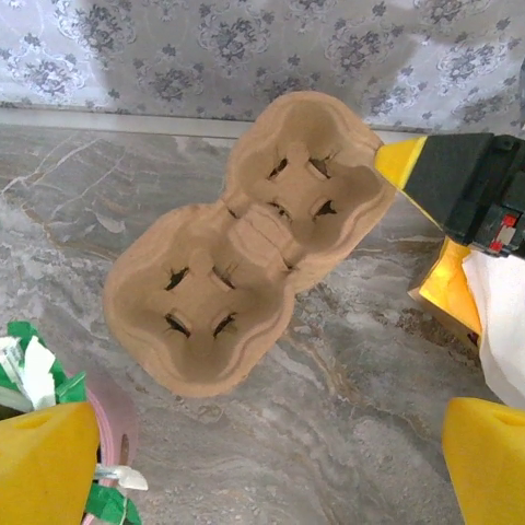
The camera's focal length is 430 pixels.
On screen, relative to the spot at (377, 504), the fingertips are higher.
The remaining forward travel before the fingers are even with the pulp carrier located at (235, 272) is 19.9cm.
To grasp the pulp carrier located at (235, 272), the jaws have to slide left.
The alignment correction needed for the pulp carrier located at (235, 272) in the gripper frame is 2.2cm to the left and 6.4cm down.
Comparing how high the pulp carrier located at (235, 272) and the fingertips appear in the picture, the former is higher.
